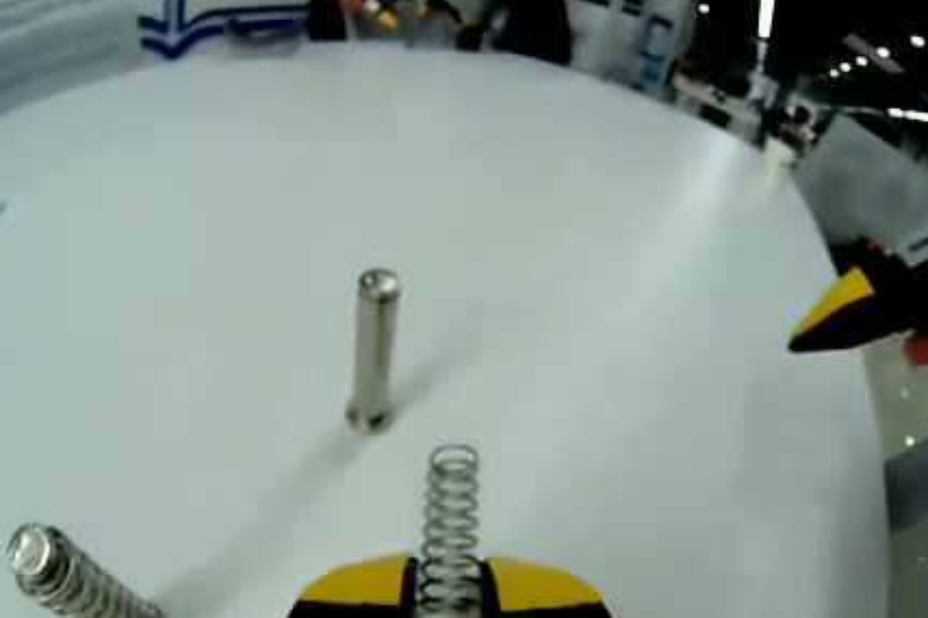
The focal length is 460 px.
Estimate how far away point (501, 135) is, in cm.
45.7
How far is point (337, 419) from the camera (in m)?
0.16
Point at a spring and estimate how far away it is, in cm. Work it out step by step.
Location: (449, 515)
Edge pixels: (423, 529), (478, 529)
Apparent span = 478 − 423 = 55 px
True span ≈ 1.7 cm
Depth = focal length × true span / apparent span = 460 × 1.7 / 55 = 14.2 cm
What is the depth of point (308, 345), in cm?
18.2
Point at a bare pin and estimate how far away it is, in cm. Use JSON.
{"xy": [371, 350], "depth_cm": 13.2}
